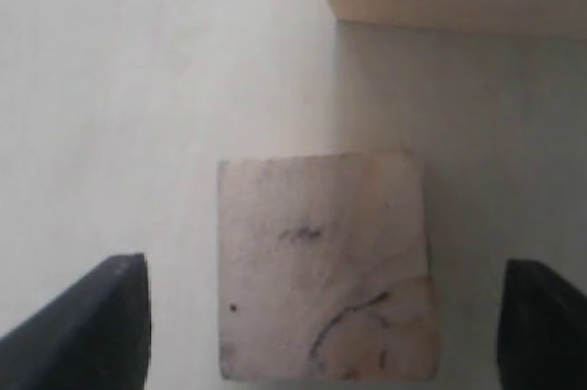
How far should the jaws open to grab the wood cube near column 325, row 298?
38 mm
